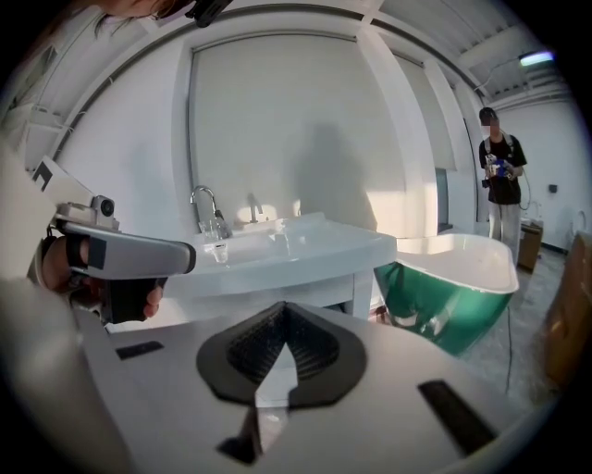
Query: What's the distance to the point at 261,228 from the camera position?
Result: approximately 62.7 cm
Query: What distance is there between the point at 350,218 and the point at 261,228?
Result: approximately 56.4 cm
Query: How far is the point at 400,199 located from the point at 228,236?
Result: approximately 113.2 cm
Query: does the point at 199,307 sit closer to the lens than the point at 400,199 does
Result: yes
Query: i need the depth for the point at 288,151
Result: approximately 73.7 cm
Query: Which one's further back, the point at 363,122 or the point at 228,236?
Result: the point at 363,122
Query: Estimate the true distance between the point at 199,307 and the point at 363,122.
Result: approximately 122.7 cm
